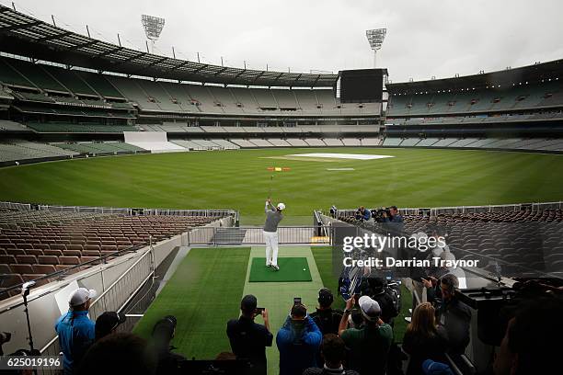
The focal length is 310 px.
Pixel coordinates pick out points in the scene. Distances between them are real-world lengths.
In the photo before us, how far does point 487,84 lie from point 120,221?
3429 inches

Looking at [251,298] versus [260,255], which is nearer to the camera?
[251,298]

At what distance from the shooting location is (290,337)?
11.0 ft

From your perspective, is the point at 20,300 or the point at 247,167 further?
the point at 247,167

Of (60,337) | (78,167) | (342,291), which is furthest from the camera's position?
(78,167)

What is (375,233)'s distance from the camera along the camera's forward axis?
650cm

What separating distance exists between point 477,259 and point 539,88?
266 feet

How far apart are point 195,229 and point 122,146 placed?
188 feet

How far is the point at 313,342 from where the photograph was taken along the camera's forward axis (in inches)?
130

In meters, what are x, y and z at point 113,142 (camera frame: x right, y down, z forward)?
(-33.51, -8.90, 62.25)

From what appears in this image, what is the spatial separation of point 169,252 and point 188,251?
61cm

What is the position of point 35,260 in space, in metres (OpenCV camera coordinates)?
(-5.79, 1.72, 7.34)

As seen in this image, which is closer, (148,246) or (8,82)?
(148,246)

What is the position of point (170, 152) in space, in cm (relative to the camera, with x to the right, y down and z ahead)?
(-2319, -741, 6525)

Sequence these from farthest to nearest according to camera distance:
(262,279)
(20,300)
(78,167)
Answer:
(78,167) → (262,279) → (20,300)

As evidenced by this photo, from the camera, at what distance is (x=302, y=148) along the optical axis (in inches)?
3088

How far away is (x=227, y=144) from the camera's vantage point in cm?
7950

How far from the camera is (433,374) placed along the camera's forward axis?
2.75 m

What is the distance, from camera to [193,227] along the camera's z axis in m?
12.1

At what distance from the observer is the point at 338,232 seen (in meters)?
9.07

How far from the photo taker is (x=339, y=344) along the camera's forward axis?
2535 mm

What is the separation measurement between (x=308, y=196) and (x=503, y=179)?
19.2 metres

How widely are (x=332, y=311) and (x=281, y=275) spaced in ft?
15.2
